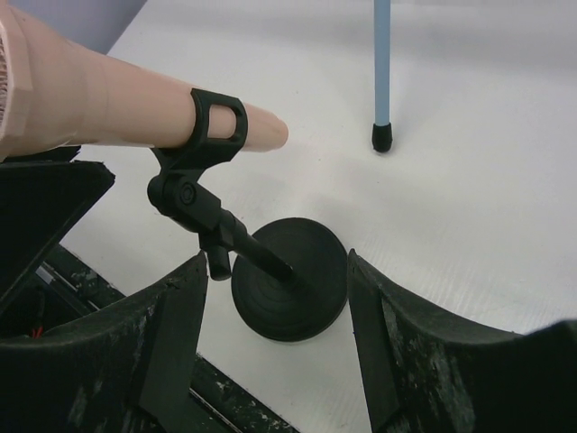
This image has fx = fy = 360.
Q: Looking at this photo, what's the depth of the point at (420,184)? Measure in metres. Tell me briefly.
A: From the viewpoint of this photo, the point at (420,184) is 0.32 metres away.
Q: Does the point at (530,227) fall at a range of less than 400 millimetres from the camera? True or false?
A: true
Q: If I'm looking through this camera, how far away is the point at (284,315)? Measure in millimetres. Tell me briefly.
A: From the lens, the point at (284,315) is about 307 millimetres away.
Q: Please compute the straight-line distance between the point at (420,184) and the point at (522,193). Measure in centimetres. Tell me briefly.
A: Taking depth into account, the point at (420,184) and the point at (522,193) are 8 centimetres apart.
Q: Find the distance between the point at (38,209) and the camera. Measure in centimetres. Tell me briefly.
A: Measured from the camera, the point at (38,209) is 13 centimetres away.
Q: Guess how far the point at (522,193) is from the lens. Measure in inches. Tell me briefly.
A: In this image, the depth of the point at (522,193) is roughly 11 inches.
